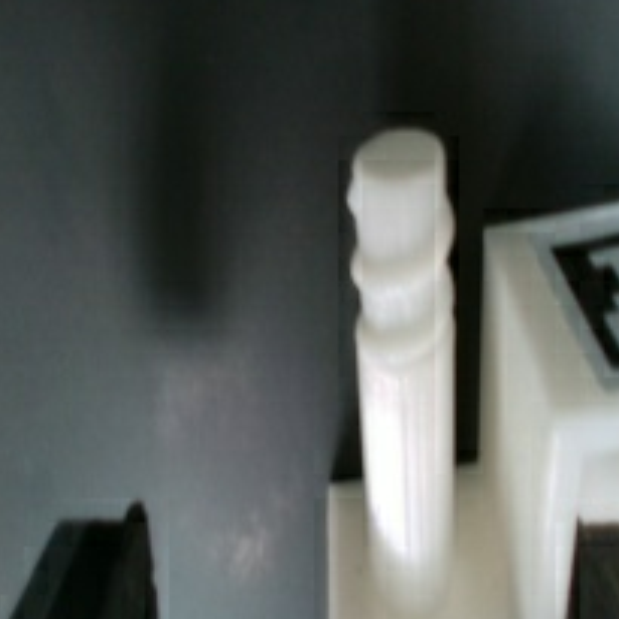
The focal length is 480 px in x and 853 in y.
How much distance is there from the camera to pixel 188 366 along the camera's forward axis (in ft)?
0.31

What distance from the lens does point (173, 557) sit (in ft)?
0.36

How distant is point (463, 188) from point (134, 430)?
0.07 meters

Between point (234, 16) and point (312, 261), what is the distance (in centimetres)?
2.7

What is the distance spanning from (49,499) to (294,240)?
0.06 m

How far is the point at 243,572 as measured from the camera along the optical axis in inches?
4.30

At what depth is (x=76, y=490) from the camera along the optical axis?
104 millimetres

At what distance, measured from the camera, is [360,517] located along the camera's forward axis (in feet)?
0.31

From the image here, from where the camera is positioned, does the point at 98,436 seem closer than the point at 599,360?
No

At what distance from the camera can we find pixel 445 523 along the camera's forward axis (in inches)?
3.06

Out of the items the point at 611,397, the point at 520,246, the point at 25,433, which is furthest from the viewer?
the point at 25,433

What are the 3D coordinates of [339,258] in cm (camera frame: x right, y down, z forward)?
(0.5, -0.5, 8.6)

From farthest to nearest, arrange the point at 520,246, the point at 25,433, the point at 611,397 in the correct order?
the point at 25,433 → the point at 520,246 → the point at 611,397

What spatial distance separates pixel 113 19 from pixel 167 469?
5.1 cm

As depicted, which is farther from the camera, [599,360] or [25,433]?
[25,433]

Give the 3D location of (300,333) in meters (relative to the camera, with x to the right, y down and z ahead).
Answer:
(-0.002, 0.003, 0.090)

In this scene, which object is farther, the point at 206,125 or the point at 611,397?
the point at 206,125

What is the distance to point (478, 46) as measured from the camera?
74 mm

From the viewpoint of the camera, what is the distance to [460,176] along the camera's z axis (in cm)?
8.0

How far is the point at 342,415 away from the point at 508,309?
1.38 inches

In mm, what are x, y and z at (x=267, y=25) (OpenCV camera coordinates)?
(-7, -25, 75)

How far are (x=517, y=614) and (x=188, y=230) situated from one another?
0.217 ft

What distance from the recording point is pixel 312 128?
7.9 cm
